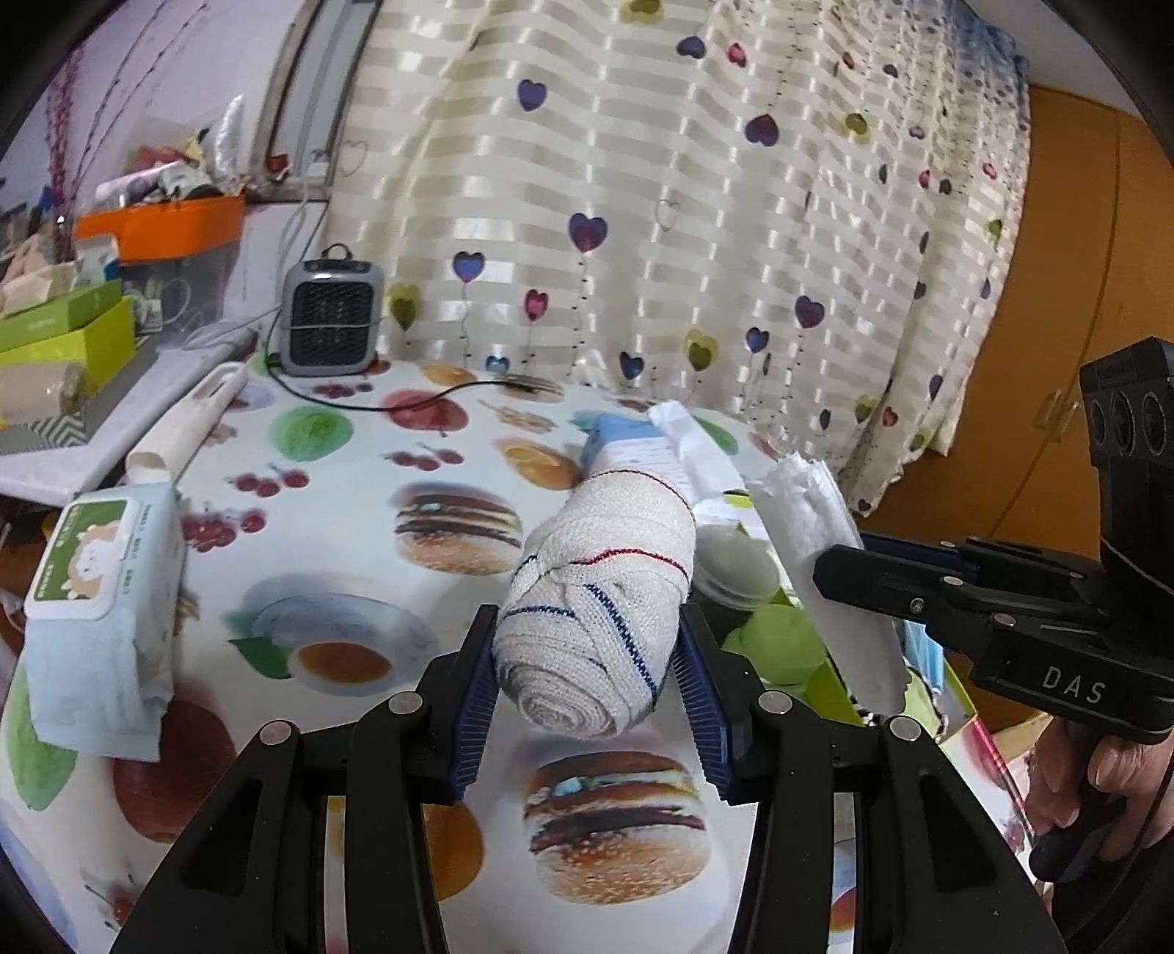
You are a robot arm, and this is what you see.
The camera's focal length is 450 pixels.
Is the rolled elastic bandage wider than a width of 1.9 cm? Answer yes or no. yes
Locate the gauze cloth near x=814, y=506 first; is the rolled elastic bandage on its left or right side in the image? left
